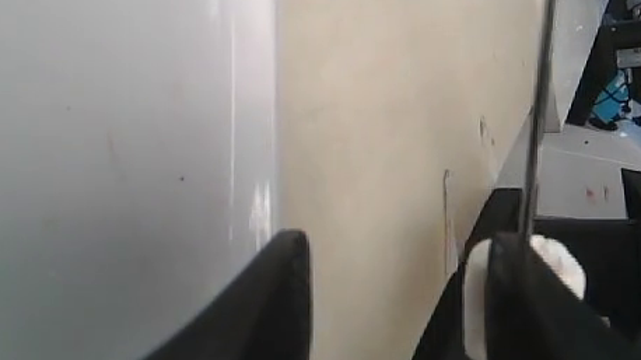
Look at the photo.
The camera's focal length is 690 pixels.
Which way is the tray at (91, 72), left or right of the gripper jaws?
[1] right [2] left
[2]
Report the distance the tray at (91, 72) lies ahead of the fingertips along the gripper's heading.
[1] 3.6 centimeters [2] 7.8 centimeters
[2]
